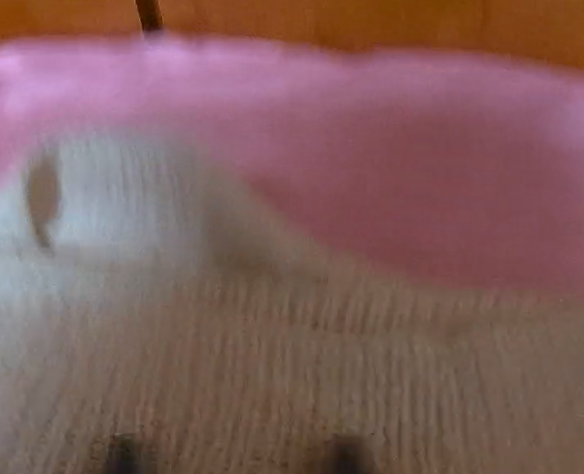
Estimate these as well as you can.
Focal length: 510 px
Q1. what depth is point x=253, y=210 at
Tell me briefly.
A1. About 6.6 in from the camera.

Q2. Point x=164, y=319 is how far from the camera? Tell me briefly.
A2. Looks like 5.9 in.

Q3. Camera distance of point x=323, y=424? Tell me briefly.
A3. It's about 4.9 in away.

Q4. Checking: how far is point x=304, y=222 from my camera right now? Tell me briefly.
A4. It's roughly 8.5 in from the lens.

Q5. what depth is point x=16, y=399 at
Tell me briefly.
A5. 5.1 in.

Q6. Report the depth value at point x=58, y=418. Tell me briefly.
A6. About 5.0 in from the camera.

